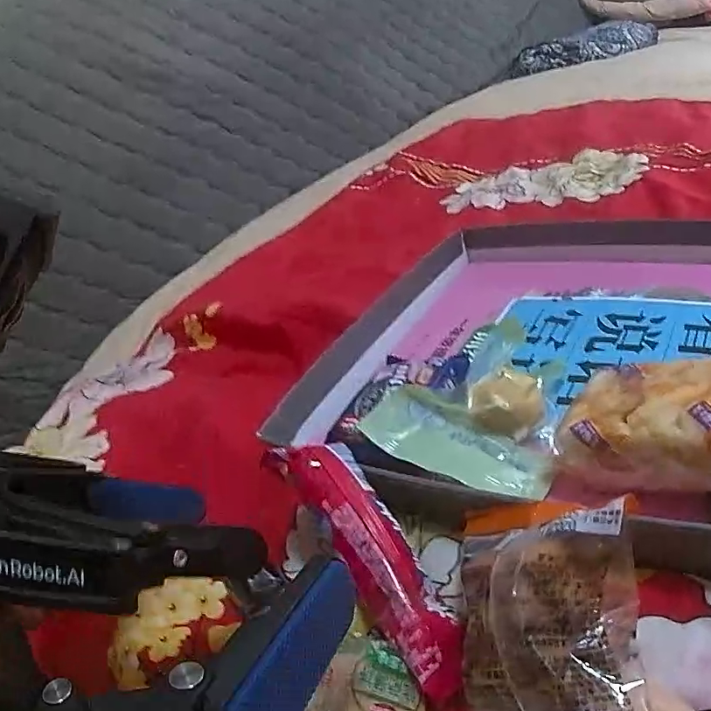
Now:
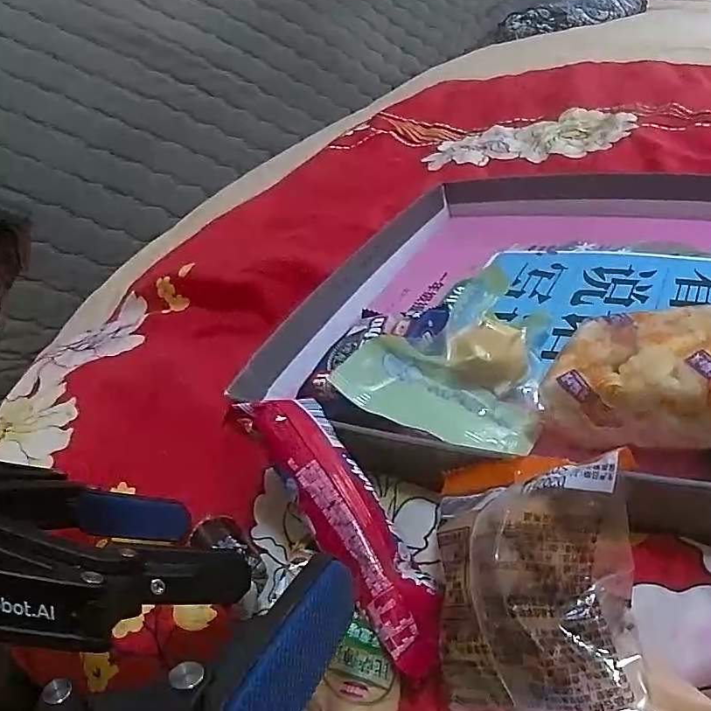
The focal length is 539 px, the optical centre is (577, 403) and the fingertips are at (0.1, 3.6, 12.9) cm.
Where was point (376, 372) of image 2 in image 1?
[402, 420]
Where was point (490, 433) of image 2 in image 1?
[509, 477]
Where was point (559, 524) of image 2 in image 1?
[571, 562]
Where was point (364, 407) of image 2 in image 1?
[391, 452]
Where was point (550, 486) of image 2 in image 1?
[562, 530]
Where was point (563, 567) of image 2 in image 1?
[574, 601]
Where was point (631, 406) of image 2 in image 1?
[638, 453]
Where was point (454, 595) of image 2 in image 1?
[475, 626]
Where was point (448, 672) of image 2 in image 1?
[469, 695]
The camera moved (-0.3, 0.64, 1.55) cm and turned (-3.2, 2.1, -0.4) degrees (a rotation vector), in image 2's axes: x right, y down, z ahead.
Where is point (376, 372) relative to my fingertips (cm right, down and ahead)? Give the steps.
In image 1: (402, 420)
Lens distortion: too large to triangulate
Depth by eye ≈ 19.7 cm
Right of the camera ≈ -7.7 cm
Down from the camera ≈ -1.2 cm
From the fingertips = (right, down, depth) − fingertips = (-7.7, -1.2, 19.7) − (0.1, 3.6, 12.9) = (-7.8, -4.8, 6.8) cm
Is that point where the fingertips would close? no
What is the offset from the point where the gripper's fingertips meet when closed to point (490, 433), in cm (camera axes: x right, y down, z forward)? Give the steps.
In image 1: (509, 477)
Lens distortion: too large to triangulate
Depth by eye ≈ 19.6 cm
Right of the camera = (x − centre x) × depth / focal length = (490 − 577) × 19.6 / 539 = -3.2 cm
Down from the camera = (y − centre y) × depth / focal length = (433 − 403) × 19.6 / 539 = 1.1 cm
From the fingertips = (right, down, depth) − fingertips = (-3.2, 1.1, 19.6) − (0.1, 3.6, 12.9) = (-3.3, -2.5, 6.7) cm
Is that point where the fingertips would close? no
